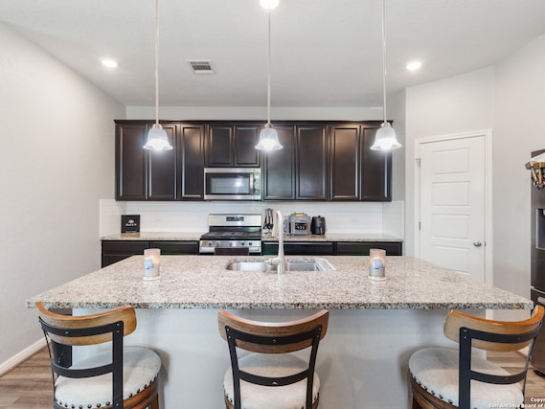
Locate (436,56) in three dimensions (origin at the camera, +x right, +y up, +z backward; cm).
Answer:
(152, 137, -272)

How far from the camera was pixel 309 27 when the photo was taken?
2256mm

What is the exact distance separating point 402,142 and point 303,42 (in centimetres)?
171

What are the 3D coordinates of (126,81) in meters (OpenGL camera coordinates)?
(-1.65, 1.38, -3.20)

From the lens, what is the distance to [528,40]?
2505 millimetres

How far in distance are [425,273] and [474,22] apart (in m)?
1.95

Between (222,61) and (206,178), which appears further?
(206,178)

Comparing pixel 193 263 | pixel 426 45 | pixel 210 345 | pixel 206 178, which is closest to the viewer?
pixel 210 345

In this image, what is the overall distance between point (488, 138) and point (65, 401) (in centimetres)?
377

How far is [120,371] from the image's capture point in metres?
1.09

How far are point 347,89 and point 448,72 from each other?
102 cm

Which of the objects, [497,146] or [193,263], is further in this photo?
[497,146]

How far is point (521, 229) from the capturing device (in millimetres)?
2606

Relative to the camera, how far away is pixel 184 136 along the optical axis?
371 centimetres

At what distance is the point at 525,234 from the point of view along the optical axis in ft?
8.43

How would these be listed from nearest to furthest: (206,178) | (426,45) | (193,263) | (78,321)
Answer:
1. (78,321)
2. (193,263)
3. (426,45)
4. (206,178)

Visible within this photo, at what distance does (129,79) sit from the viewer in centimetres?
315

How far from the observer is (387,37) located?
2408 millimetres

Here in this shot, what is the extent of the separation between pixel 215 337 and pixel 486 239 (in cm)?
285

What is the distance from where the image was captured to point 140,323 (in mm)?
1504

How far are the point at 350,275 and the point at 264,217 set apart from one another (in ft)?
7.66

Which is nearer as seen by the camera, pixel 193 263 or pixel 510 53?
pixel 193 263

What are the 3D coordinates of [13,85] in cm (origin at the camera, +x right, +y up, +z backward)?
(-207, 95, -224)
